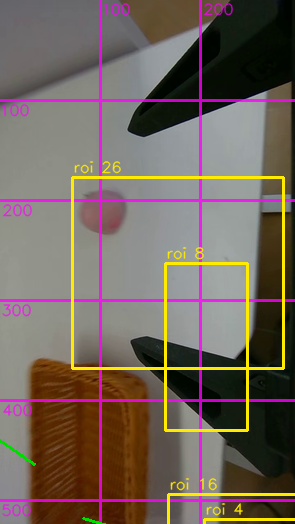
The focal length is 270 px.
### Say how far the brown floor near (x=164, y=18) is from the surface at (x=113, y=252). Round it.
around 41 centimetres

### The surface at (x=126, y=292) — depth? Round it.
around 43 centimetres

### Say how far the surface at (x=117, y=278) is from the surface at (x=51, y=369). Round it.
around 17 centimetres

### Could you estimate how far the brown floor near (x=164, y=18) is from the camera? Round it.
around 45 centimetres

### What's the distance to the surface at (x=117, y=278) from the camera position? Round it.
around 43 centimetres

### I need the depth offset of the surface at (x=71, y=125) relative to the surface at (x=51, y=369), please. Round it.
around 6 centimetres

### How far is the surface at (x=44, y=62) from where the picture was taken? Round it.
around 45 centimetres

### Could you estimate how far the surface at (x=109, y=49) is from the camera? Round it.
around 42 centimetres

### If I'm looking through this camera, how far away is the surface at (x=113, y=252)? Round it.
around 44 centimetres

